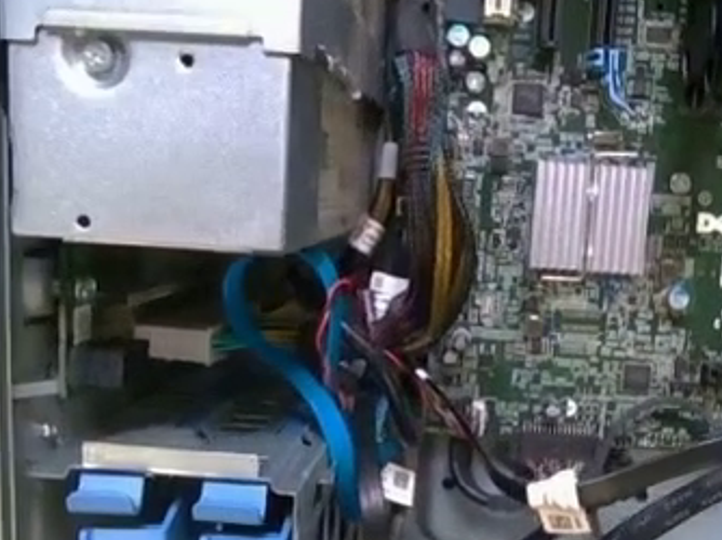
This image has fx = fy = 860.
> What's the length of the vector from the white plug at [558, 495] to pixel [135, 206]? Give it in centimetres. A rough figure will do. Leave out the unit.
13
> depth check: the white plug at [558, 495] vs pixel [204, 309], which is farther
pixel [204, 309]
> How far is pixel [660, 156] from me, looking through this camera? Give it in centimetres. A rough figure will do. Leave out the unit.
32
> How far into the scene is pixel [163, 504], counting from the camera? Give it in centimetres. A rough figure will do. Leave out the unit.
22
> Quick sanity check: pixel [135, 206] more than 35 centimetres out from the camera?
no
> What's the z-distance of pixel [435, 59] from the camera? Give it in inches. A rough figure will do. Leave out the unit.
10
